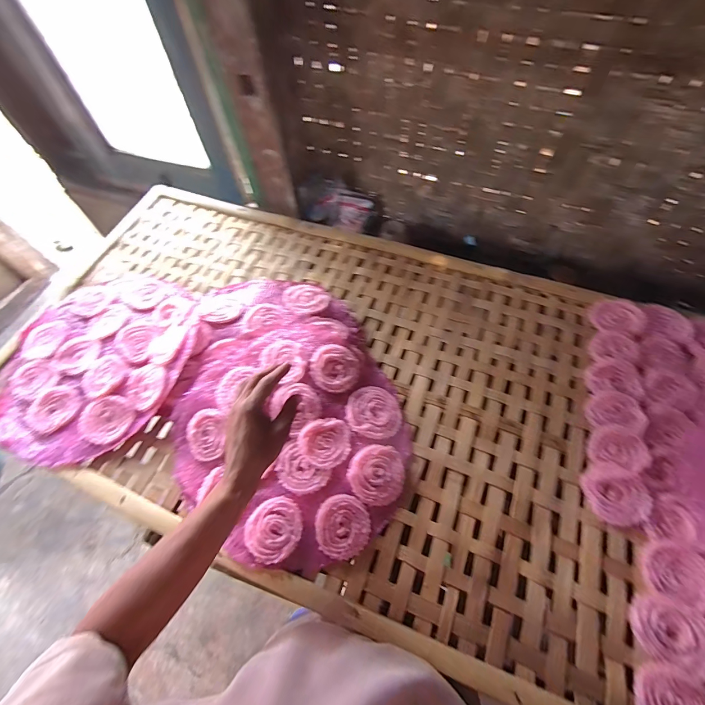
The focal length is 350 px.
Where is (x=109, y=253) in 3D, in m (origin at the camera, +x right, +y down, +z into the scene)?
(-0.499, -0.203, 0.721)

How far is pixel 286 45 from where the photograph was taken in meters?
0.633

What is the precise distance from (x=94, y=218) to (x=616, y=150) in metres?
1.304

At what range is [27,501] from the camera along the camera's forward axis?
128.5 cm

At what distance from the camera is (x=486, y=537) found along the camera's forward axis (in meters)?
0.453

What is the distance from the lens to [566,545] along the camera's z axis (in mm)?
445

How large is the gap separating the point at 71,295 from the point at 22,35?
1.788ft

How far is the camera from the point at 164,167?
0.904m

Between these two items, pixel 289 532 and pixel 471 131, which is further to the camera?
pixel 471 131

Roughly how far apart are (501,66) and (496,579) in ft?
2.394

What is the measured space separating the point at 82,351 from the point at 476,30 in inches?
31.67

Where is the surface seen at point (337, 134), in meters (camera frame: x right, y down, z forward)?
(-0.033, -0.466, 0.748)

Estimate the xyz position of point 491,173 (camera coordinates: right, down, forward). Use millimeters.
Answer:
(271, -349, 683)

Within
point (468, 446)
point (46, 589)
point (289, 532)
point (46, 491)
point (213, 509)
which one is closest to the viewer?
point (213, 509)

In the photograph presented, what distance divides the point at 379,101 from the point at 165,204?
51.5 cm

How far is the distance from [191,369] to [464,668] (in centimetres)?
53.2

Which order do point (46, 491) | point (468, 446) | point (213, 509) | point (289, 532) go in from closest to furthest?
point (213, 509) < point (289, 532) < point (468, 446) < point (46, 491)

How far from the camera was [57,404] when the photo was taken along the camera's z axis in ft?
1.812

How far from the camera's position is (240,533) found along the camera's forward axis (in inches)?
18.08

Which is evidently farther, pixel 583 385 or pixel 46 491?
pixel 46 491

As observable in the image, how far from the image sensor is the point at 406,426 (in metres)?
0.529

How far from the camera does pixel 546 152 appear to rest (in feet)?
2.026

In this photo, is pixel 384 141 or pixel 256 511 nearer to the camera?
pixel 256 511
